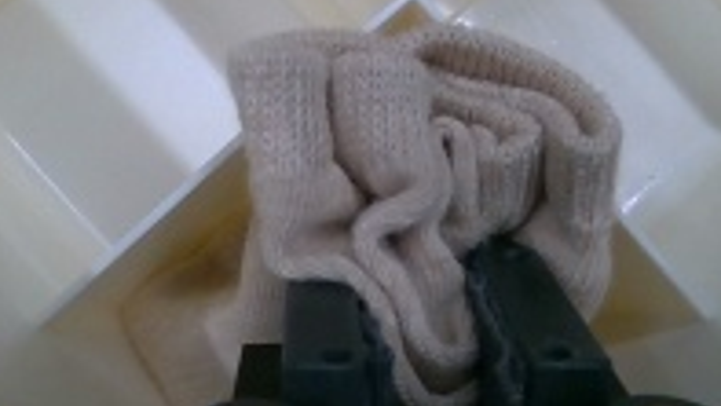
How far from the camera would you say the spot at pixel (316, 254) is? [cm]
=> Its depth is about 8.8 cm.
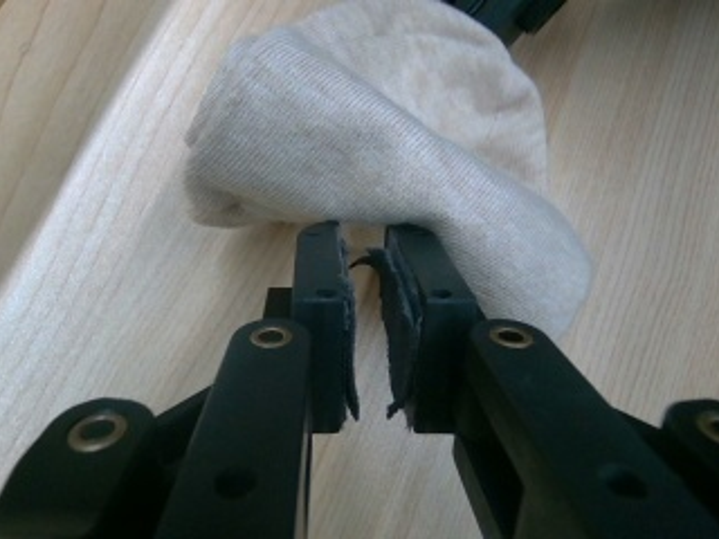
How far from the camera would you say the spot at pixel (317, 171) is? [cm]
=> Its depth is about 8.7 cm.
